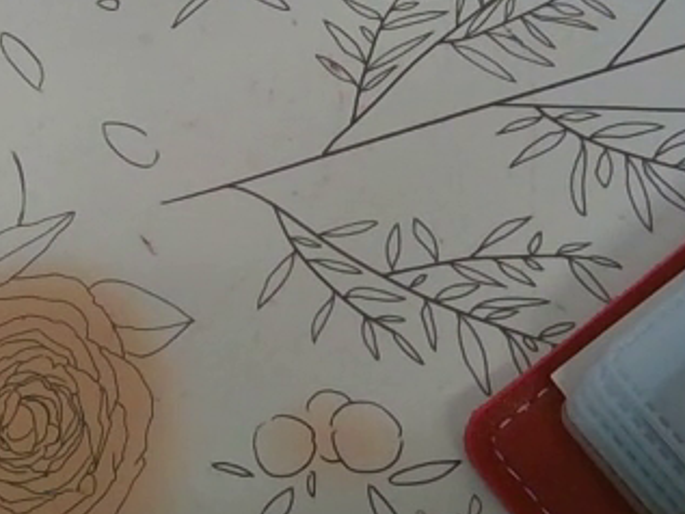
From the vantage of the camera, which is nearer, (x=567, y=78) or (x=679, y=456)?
(x=679, y=456)

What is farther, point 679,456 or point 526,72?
point 526,72

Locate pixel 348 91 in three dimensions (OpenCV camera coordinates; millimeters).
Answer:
(1, -24, 124)

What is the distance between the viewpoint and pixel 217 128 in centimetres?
12.5

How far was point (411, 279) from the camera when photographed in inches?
4.58

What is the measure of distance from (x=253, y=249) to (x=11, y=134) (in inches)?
1.72

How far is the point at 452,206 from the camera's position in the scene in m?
0.119

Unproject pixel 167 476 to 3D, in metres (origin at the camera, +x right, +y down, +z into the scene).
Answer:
(-0.023, 0.029, 0.112)

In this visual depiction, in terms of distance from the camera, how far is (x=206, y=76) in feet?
0.416

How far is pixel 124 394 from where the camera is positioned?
11.5 centimetres

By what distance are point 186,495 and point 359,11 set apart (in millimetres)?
74

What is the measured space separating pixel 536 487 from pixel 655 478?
0.54 inches

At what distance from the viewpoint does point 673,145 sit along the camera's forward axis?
11.9 cm

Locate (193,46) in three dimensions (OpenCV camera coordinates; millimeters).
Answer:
(-23, -32, 128)

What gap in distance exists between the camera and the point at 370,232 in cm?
11.9

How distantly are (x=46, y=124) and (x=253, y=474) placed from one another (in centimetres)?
6.2

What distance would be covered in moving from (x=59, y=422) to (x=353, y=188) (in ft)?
0.172

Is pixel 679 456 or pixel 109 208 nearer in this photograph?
pixel 679 456

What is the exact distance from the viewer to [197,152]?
12.4 cm

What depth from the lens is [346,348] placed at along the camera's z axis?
11.5cm

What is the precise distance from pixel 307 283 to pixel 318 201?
1.2 cm
